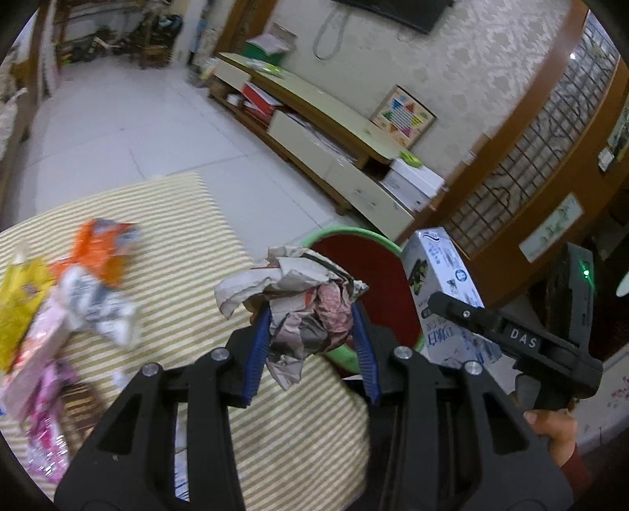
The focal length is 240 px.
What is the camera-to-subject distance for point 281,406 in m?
0.218

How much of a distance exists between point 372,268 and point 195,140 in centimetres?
125.4

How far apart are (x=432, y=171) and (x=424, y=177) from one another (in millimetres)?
211

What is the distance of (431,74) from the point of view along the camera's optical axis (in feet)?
3.167

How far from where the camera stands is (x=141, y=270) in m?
0.242

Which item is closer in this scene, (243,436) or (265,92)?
(243,436)

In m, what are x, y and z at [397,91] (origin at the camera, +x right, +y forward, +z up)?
(0.474, 1.112, 0.884)

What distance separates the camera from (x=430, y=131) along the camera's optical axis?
1.134m

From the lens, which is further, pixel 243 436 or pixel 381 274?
pixel 381 274

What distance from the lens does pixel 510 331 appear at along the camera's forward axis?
10.9cm

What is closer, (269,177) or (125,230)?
(125,230)

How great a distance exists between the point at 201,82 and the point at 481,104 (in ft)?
7.160

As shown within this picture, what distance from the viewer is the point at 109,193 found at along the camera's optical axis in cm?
27.3

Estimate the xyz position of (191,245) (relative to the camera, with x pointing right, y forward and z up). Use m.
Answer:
(-0.163, 0.296, 0.003)

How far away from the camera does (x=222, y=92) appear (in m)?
1.459

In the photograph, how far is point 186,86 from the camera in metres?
1.617

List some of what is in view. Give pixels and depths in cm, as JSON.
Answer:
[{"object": "crumpled paper wad", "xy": [298, 302], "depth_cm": 11.1}]

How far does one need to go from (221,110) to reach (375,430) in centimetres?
195.0
